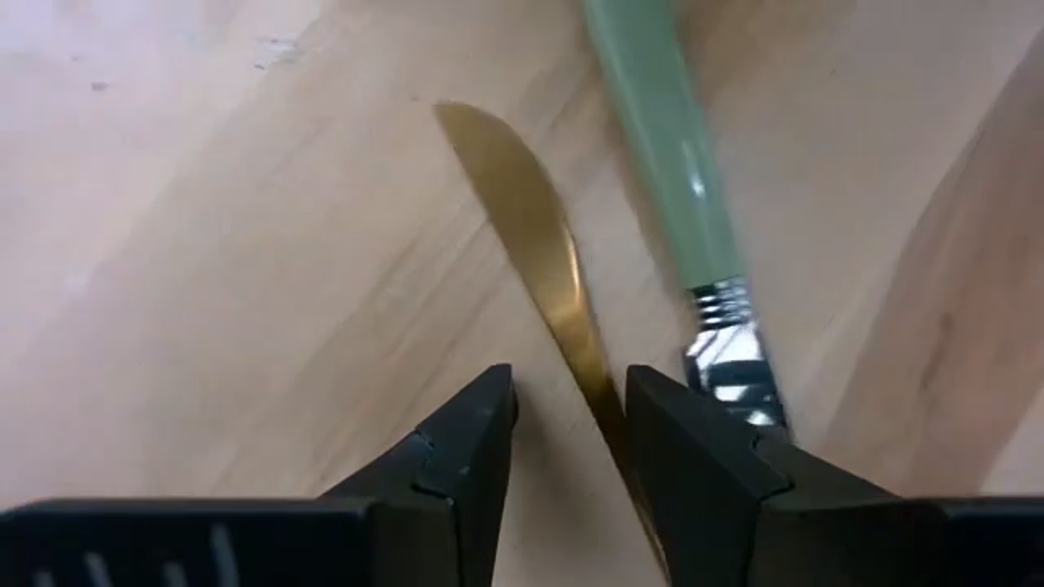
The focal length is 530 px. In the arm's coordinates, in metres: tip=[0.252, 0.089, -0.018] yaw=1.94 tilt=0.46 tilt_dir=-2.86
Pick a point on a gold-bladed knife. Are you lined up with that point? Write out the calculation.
Gold-bladed knife: at (547, 310)
Going straight down, the gripper lands at: (574, 389)
Error right in the image ≈ -0.006 m
Error up in the image ≈ 0.016 m
Image right, in the arm's axes = (cos(yaw), sin(yaw)) = (cos(1.94), sin(1.94)) = (-0.361, 0.933)
Image up, in the arm's axes = (-sin(yaw), cos(yaw)) = (-0.933, -0.361)
Move = error right × image right + error up × image up = -0.006 × (-0.361, 0.933) + 0.016 × (-0.933, -0.361) = (-0.013, -0.011) m
New position = tip + move = (0.252, 0.089) + (-0.013, -0.011) = (0.239, 0.078) m
Distance to move = √((-0.013)² + (-0.011)²) = 0.017 m
Lined up (within 0.02 m)? 0.017 < 0.02, so yes
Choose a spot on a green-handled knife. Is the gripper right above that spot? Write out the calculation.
Green-handled knife: at (669, 180)
Going straight down, the gripper lands at: (574, 389)
Error right in the image ≈ 0.018 m
Error up in the image ≈ 0.040 m
Image right, in the arm's axes = (cos(yaw), sin(yaw)) = (cos(1.94), sin(1.94)) = (-0.361, 0.933)
Image up, in the arm's axes = (-sin(yaw), cos(yaw)) = (-0.933, -0.361)
Move = error right × image right + error up × image up = 0.018 × (-0.361, 0.933) + 0.040 × (-0.933, -0.361) = (-0.044, 0.002) m
New position = tip + move = (0.252, 0.089) + (-0.044, 0.002) = (0.208, 0.091) m
Distance to move = √((-0.044)² + 0.002²) = 0.044 m
Lined up (within 0.02 m)? 0.044 ≥ 0.02, so no
